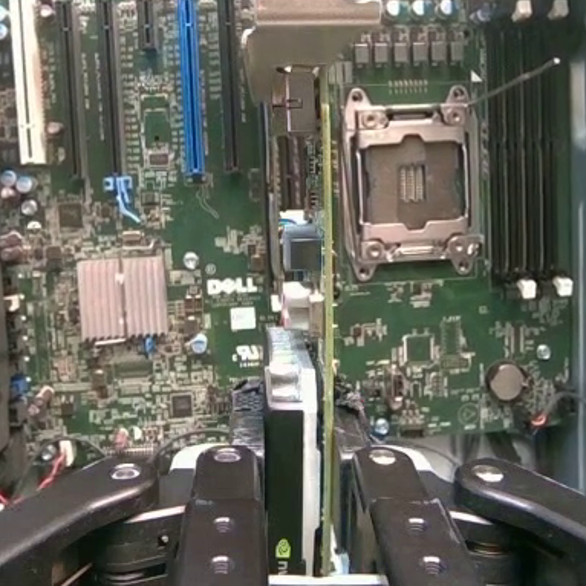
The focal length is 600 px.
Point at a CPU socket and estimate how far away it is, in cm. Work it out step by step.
Location: (410, 156)
Opposite edges: (408, 104), (413, 260)
Apparent span = sqrt((413 - 408)^2 + (260 - 104)^2) = 156 px
True span ≈ 8.4 cm
Distance = focal length * true span / apparent span = 600 * 8.4 / 156 = 32.3 cm
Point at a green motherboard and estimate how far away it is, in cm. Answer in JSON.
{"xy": [115, 196], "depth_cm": 31.6}
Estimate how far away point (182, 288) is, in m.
0.323
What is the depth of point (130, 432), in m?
0.326
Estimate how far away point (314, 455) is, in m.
0.126
